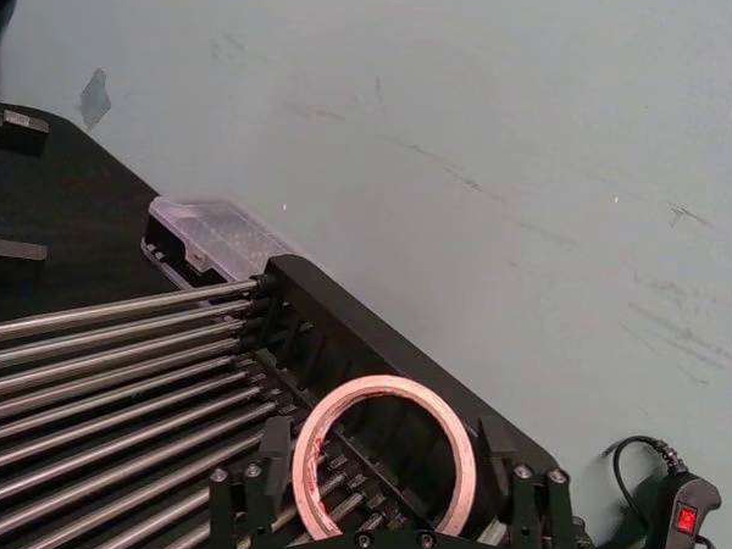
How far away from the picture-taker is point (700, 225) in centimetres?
27.1

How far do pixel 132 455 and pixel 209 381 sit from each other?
2.73 inches

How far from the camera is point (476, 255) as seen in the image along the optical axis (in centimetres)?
35.3

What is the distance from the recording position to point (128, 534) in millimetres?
209

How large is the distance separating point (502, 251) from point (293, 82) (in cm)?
24.4

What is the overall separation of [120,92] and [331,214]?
36.5 centimetres

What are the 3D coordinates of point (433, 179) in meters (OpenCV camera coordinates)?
(0.051, -0.072, 0.366)

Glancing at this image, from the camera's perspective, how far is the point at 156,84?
55.0cm

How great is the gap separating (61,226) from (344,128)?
0.890ft

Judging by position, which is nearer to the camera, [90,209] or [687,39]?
[687,39]

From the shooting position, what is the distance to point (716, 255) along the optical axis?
0.268m

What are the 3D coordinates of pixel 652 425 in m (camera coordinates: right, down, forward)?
(0.180, 0.095, 0.296)

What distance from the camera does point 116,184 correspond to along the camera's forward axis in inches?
21.62

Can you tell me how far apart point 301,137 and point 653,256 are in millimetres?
298

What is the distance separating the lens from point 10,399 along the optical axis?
9.14 inches

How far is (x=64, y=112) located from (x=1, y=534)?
659 millimetres

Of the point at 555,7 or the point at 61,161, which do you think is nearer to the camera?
the point at 555,7

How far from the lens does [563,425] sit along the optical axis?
32.9cm

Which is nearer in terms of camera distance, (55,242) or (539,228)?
(539,228)

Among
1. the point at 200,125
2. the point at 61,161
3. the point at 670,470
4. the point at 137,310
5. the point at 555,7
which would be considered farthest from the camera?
the point at 61,161

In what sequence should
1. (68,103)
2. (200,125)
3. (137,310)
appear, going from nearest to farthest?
(137,310) < (200,125) < (68,103)

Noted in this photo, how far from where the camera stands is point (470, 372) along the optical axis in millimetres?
366

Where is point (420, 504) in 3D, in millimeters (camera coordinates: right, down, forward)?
(31, 133, 273)
